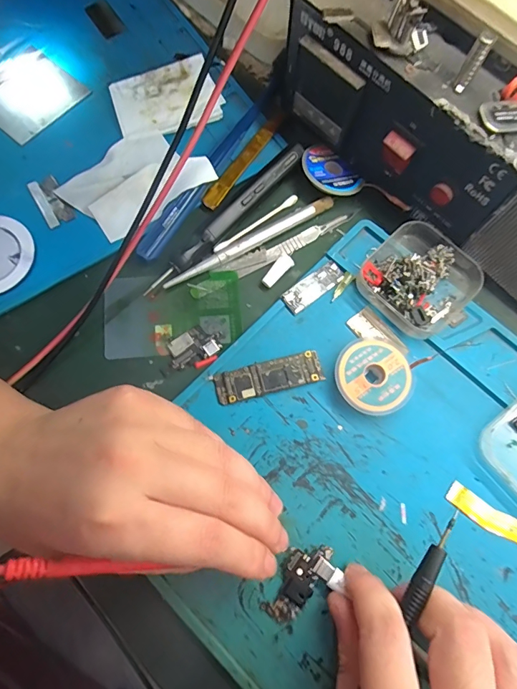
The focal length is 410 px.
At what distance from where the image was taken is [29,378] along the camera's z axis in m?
0.243

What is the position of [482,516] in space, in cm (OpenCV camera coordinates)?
(12.5, 9.6, 22.7)

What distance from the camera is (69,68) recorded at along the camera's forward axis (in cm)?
30.7

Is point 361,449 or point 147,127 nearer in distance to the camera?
point 361,449

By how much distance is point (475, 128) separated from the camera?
0.654ft

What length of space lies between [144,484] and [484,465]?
0.190m

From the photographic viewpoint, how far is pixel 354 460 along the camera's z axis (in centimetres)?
23.5

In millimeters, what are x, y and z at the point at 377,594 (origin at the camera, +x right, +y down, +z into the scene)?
(53, 112, 183)

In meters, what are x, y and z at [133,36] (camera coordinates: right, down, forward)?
(-0.097, -0.240, 0.318)

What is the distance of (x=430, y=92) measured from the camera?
205 millimetres

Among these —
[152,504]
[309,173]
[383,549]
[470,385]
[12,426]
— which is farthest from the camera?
[309,173]

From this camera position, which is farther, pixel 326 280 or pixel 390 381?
pixel 326 280

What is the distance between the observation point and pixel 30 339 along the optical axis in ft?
0.824

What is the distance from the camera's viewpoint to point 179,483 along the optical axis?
6.75 inches

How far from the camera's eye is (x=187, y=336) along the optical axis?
0.254 metres

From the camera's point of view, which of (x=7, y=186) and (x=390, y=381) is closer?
(x=390, y=381)

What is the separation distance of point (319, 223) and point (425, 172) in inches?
2.84

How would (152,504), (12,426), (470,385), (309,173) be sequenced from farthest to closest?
(309,173), (470,385), (12,426), (152,504)

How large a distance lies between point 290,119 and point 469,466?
26.6 centimetres

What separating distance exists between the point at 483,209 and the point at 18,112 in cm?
32.0

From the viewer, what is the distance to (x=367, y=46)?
21.4 centimetres

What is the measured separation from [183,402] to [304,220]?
0.146 metres

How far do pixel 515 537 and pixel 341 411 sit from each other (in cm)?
11.5
